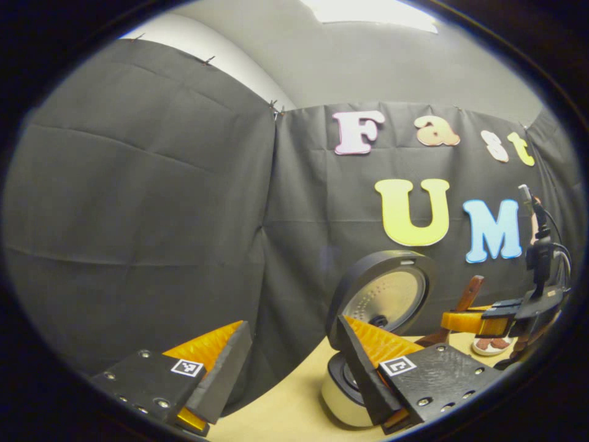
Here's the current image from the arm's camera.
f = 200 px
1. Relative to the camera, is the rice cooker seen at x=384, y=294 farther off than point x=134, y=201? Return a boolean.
false
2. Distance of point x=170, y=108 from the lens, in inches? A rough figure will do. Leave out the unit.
20
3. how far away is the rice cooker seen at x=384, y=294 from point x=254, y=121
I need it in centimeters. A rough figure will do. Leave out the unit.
109
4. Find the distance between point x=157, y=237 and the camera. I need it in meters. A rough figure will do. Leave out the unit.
0.50
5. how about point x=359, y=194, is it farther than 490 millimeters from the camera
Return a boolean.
true
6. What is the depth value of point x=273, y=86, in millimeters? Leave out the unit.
2592
